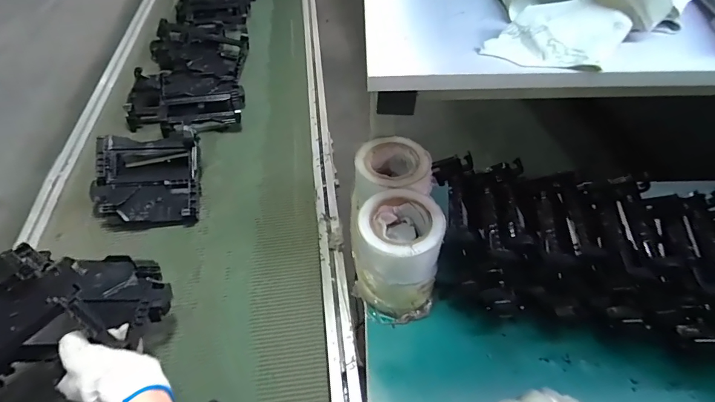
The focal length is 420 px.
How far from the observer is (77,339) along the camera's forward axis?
469 millimetres

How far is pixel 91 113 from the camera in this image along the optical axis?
98.5cm

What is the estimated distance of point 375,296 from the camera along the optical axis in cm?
61.9

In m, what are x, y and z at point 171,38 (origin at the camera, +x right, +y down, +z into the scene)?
(-0.485, -0.423, 1.055)

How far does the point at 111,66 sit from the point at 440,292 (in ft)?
3.535

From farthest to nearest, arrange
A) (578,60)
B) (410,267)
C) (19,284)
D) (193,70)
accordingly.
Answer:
(193,70) → (410,267) → (19,284) → (578,60)

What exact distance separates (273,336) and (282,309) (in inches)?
1.69

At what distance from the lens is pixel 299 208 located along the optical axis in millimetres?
795

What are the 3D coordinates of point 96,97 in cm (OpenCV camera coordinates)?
(-66.0, -26.1, 102.9)

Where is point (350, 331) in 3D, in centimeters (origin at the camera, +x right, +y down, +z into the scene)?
(-1.1, 20.1, 65.5)

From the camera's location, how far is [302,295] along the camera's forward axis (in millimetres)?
687

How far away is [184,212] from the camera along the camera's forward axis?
0.737 metres

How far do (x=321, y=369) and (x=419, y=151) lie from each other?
35.4 centimetres

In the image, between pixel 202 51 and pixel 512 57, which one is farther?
pixel 202 51

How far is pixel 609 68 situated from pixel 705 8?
0.739ft

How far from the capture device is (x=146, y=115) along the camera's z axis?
0.941 meters

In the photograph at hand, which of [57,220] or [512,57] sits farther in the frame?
[57,220]

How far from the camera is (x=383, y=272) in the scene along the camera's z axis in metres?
0.573

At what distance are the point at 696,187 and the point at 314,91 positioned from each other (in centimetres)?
89.9

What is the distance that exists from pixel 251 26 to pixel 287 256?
82.7cm

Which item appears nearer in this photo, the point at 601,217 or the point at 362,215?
the point at 362,215

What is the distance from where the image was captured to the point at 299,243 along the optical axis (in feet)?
2.442

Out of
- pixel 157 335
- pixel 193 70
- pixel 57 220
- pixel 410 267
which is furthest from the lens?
pixel 193 70
